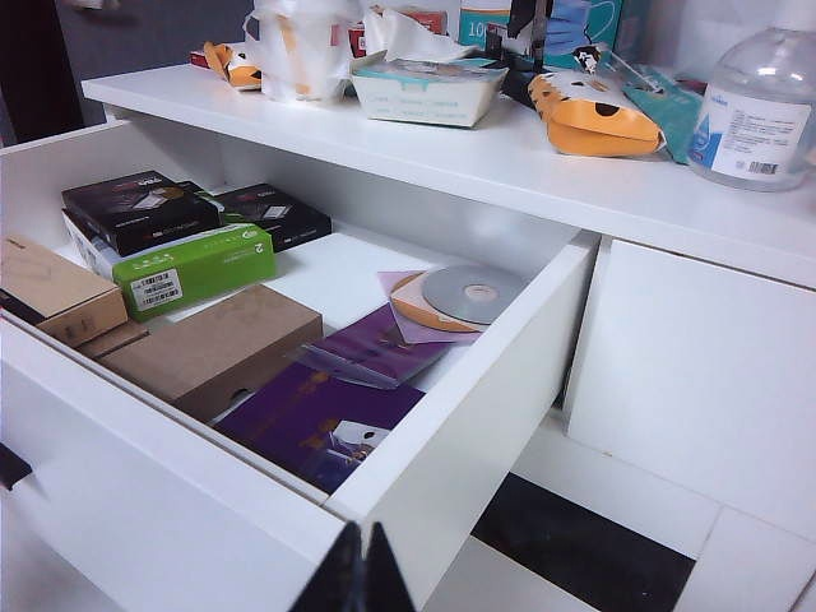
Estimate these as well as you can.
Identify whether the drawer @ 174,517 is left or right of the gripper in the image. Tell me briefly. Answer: Left, judging by the image.
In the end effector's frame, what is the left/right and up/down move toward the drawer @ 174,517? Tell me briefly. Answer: Move 3.7 inches to the left and 4.8 inches down.
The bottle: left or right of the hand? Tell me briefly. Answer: The bottle? right.
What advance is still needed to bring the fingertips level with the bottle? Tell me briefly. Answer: 13.7 inches.
